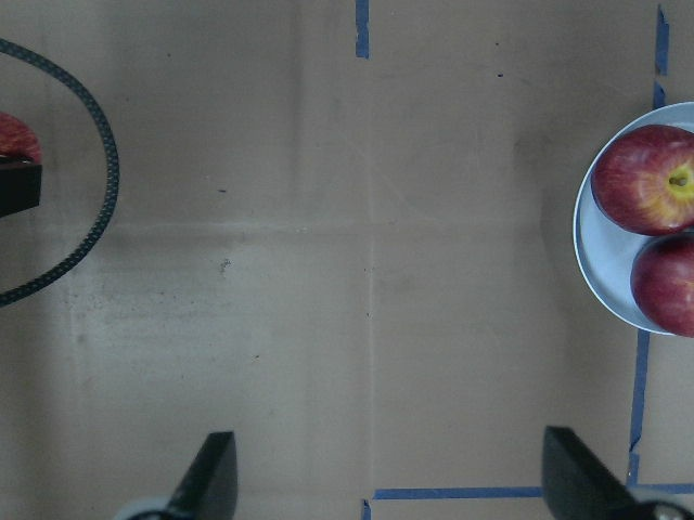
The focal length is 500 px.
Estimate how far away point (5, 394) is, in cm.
42.7
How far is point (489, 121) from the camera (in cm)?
39.8
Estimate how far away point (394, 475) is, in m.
0.44
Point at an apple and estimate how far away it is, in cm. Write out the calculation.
Pixel: (642, 179)
Opposite edges: (642, 127), (642, 233)
Apparent size = 233 − 127 = 106 px
Actual size ≈ 7.5 cm
Distance from the camera = focal length × actual size / apparent size = 500 × 7.5 / 106 = 35.4 cm
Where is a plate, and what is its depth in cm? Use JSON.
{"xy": [605, 248], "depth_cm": 40.5}
